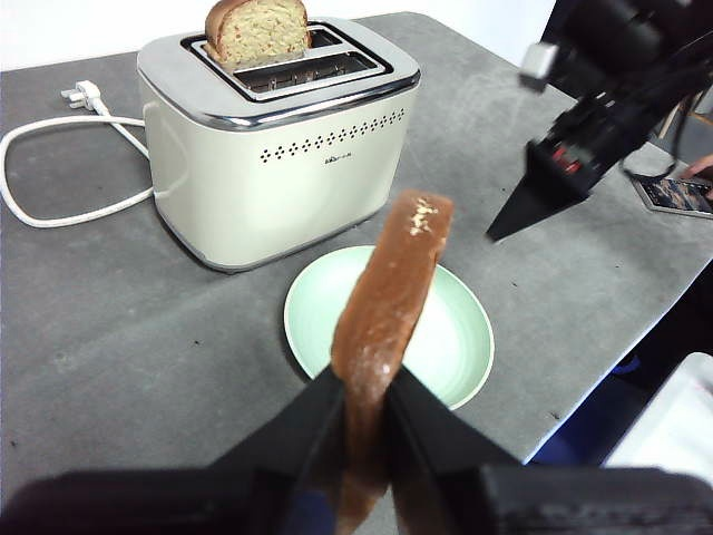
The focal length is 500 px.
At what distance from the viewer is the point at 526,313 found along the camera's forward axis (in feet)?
1.805

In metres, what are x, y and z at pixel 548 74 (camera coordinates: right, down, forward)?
(0.144, -0.152, 0.398)

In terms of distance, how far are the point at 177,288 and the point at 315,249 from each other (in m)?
0.148

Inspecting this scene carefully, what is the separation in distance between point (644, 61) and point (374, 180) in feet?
0.859

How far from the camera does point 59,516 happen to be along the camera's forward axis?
52 millimetres

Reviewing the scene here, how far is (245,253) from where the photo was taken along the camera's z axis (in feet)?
1.583

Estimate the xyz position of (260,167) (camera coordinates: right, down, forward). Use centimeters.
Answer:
(-8.5, -8.2, 41.1)

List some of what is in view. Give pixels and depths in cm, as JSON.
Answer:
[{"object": "bread", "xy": [384, 307], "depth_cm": 11.1}]

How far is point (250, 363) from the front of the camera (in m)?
0.442

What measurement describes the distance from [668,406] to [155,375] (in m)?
0.485

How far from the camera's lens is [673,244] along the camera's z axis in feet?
2.260

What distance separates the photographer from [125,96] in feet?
2.285

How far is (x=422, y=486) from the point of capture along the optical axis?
0.083m

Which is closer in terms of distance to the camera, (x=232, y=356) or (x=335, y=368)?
(x=335, y=368)

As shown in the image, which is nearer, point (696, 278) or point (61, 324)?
point (61, 324)

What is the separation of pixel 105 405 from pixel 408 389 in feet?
1.200

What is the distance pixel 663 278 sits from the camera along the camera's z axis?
637 millimetres

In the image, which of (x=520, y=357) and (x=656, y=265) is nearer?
(x=520, y=357)
